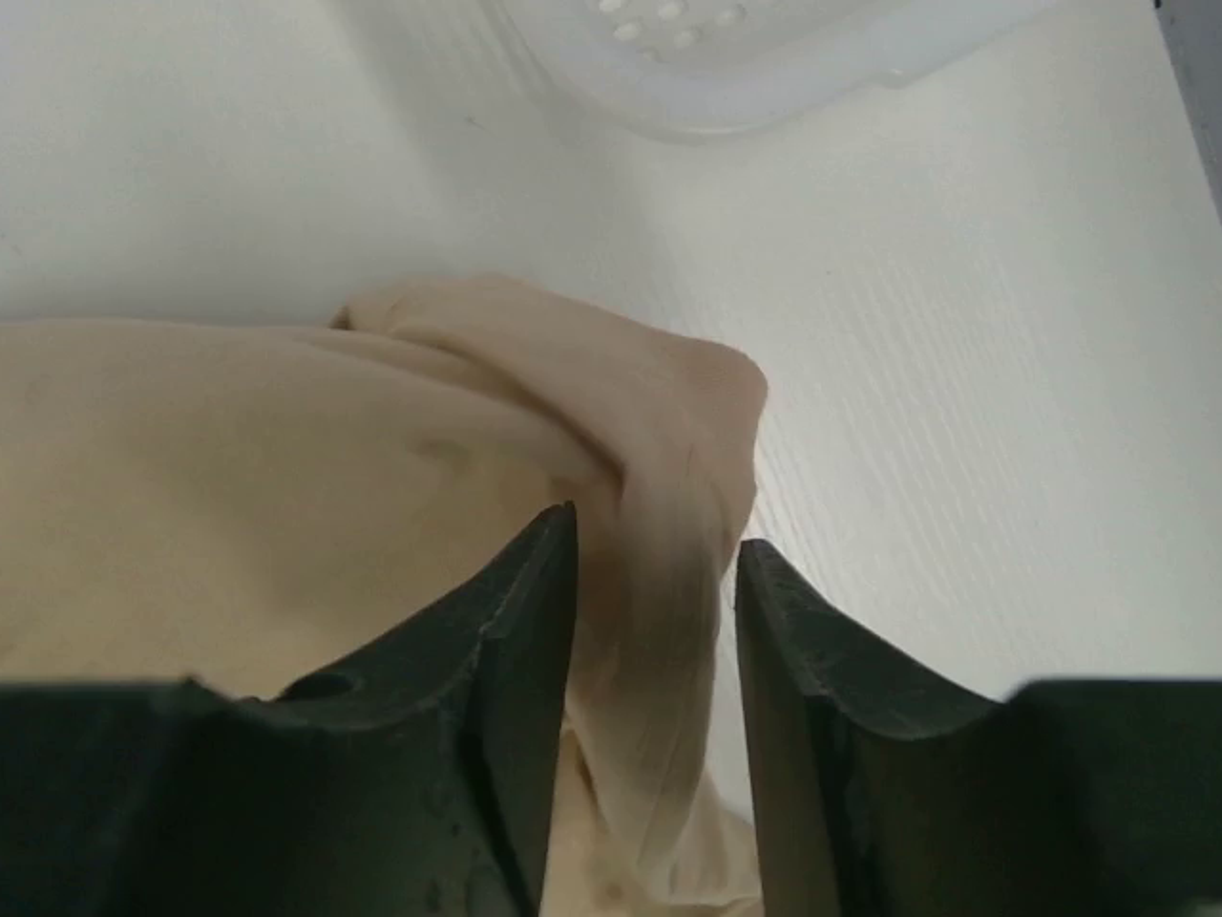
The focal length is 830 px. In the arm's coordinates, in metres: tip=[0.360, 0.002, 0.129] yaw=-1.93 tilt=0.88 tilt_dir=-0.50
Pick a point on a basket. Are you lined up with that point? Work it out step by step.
Basket: pixel (755, 58)
Going straight down, the gripper lands at: (646, 548)
Offset right in the picture ~ 0.049 m
Offset up in the picture ~ 0.148 m
Picture right, in the arm's axes = (cos(yaw), sin(yaw)) = (cos(-1.93), sin(-1.93)) = (-0.352, -0.936)
Picture up, in the arm's axes = (-sin(yaw), cos(yaw)) = (0.936, -0.352)
Move = offset right * picture right + offset up * picture up = 0.049 * (-0.352, -0.936) + 0.148 * (0.936, -0.352) = (0.121, -0.098) m
Target = tip + move = (0.360, 0.002) + (0.121, -0.098) = (0.481, -0.096) m
Length of the move = sqrt(0.121**2 + (-0.098)**2) = 0.156 m
Lined up (within 0.02 m)? 0.156 >= 0.02, so no
